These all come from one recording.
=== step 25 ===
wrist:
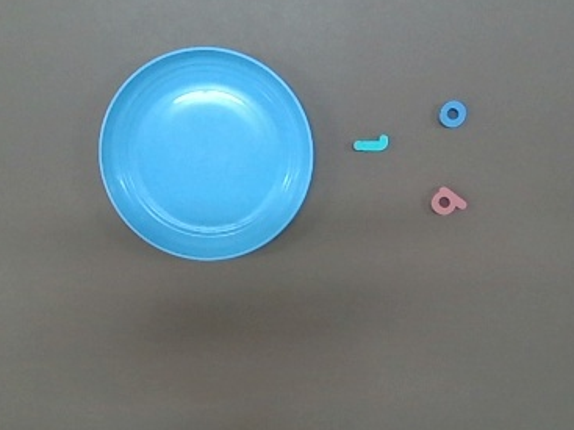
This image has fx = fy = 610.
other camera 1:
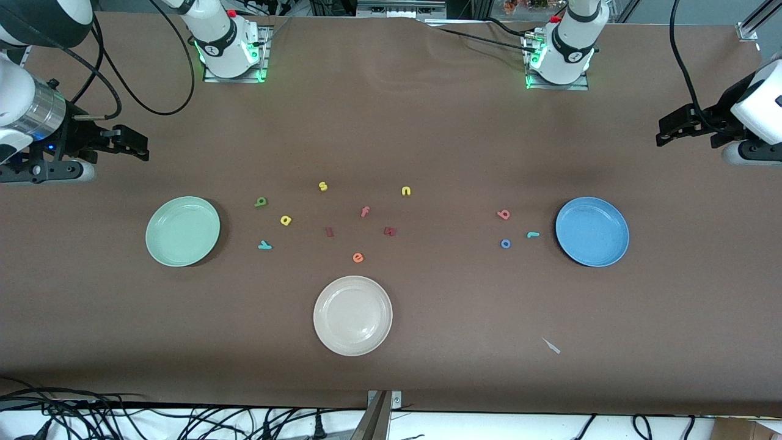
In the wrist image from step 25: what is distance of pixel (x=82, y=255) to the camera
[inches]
23.4 inches.
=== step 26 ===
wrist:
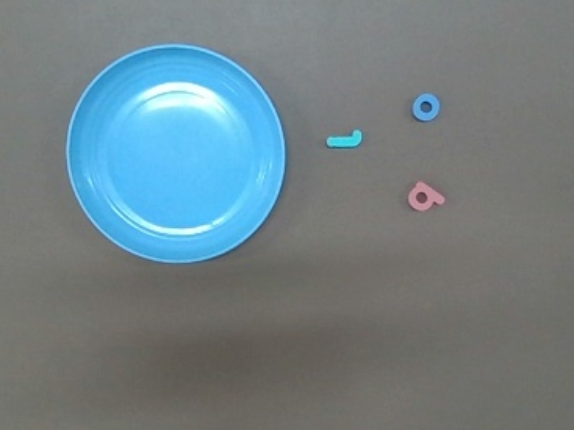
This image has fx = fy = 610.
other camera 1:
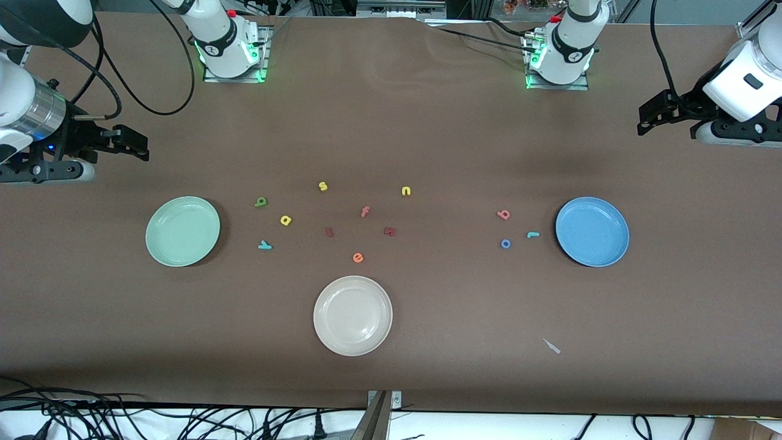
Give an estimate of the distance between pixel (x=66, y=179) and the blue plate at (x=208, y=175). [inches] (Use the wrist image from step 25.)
5.5 inches.
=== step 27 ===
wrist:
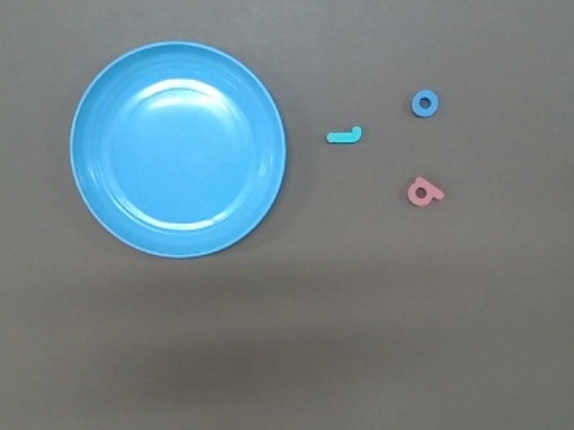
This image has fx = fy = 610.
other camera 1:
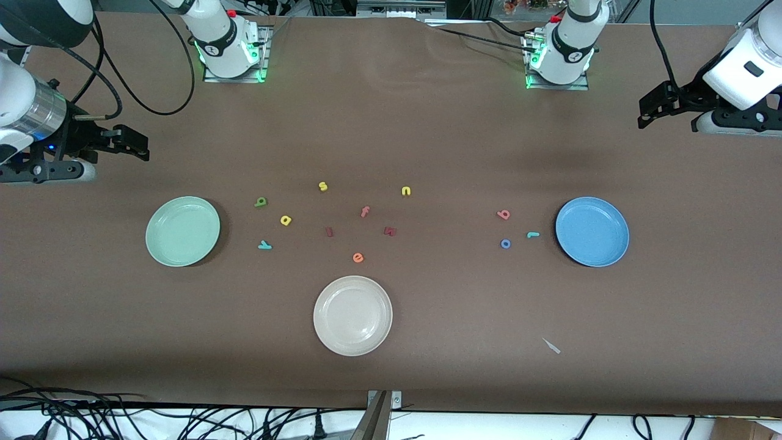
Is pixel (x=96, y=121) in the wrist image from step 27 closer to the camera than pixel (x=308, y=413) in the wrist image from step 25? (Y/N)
Y.
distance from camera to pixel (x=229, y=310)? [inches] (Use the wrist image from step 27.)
23.7 inches.
